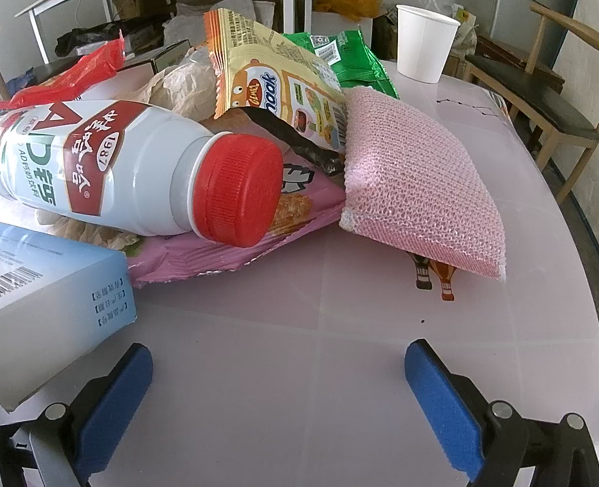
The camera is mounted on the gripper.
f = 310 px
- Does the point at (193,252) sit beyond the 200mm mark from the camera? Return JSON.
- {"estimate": false}
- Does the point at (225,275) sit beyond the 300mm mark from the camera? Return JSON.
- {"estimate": false}
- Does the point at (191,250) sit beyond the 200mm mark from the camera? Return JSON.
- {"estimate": false}
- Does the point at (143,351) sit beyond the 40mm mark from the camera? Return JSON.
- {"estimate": true}
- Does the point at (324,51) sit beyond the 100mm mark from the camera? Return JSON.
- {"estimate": true}
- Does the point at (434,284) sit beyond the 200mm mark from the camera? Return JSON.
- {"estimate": false}
